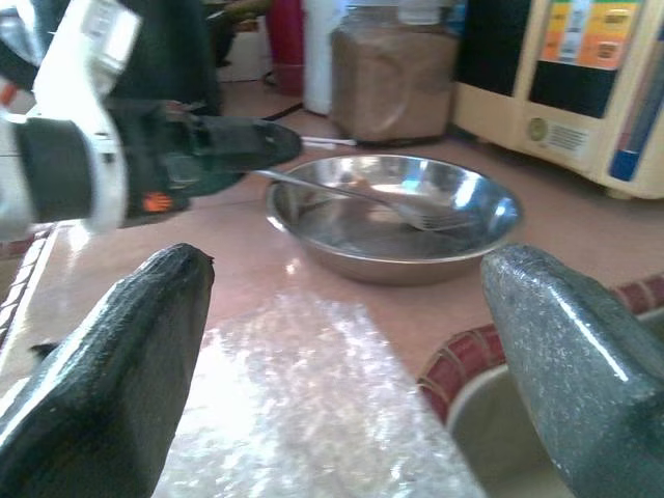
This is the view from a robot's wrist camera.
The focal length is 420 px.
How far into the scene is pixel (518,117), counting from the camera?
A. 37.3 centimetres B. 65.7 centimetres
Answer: A.
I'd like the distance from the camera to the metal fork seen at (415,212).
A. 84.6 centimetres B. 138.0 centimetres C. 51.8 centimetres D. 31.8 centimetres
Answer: D.
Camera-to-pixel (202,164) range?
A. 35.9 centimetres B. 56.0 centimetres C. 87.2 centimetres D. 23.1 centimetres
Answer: D.
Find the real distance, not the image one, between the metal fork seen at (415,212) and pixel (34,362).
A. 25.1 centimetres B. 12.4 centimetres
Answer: A.
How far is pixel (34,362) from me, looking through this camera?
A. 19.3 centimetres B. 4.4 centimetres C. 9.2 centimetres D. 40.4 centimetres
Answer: A.
